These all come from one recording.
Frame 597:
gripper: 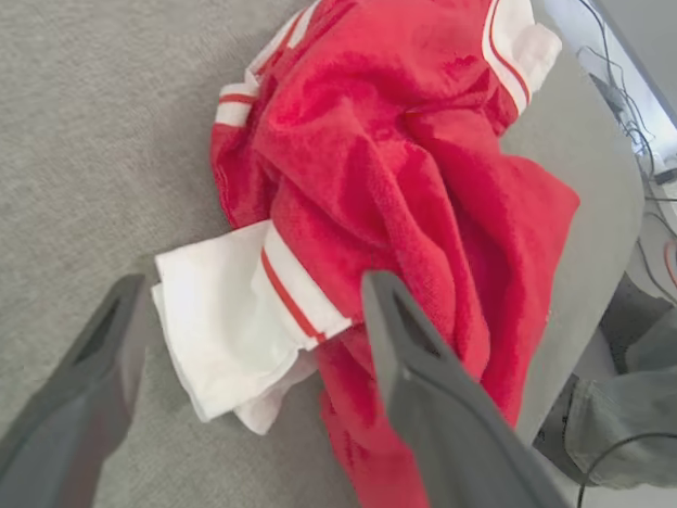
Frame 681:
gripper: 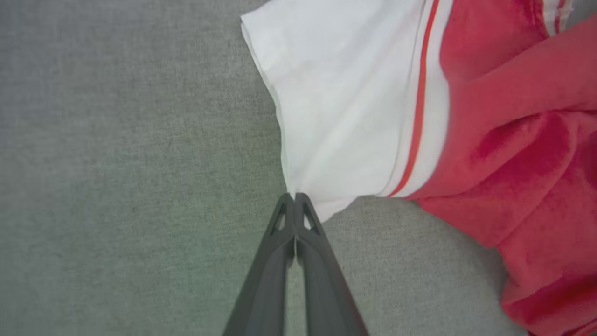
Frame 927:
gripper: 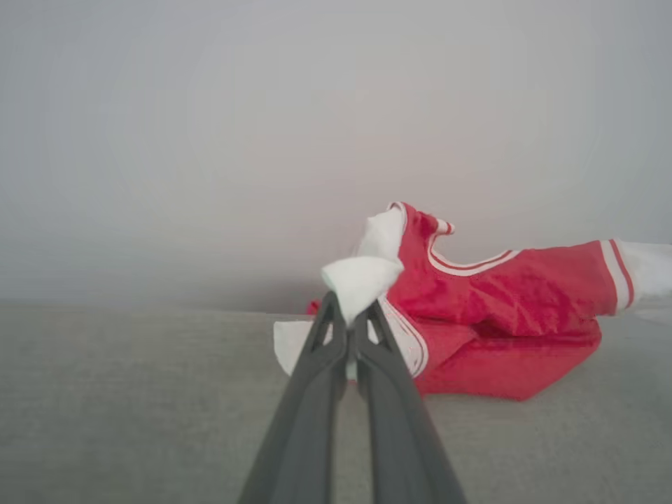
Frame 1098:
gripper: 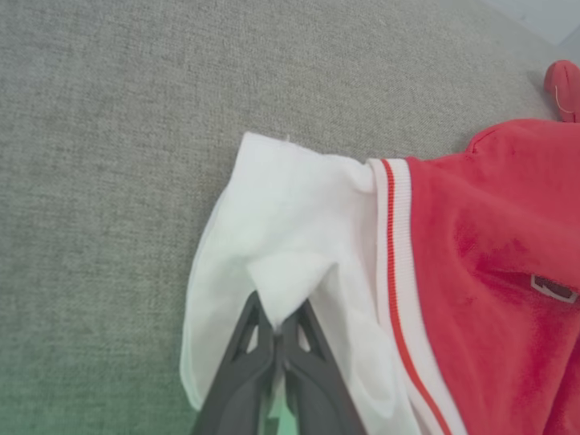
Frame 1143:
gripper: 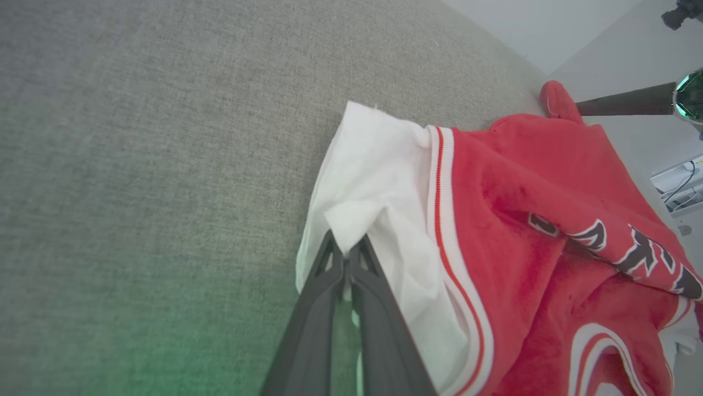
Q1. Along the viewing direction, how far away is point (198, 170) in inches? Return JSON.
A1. {"result_in": 3.8}

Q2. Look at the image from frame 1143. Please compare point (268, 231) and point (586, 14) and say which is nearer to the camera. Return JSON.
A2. {"result": "point (268, 231)"}

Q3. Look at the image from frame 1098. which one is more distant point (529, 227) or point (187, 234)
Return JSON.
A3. {"result": "point (529, 227)"}

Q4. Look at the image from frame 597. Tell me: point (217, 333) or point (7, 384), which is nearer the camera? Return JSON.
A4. {"result": "point (7, 384)"}

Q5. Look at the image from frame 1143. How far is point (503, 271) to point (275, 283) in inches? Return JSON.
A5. {"result_in": 4.2}

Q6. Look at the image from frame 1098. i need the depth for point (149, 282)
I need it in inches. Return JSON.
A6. {"result_in": 4.1}

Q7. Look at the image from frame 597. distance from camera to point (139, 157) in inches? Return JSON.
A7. {"result_in": 8.1}

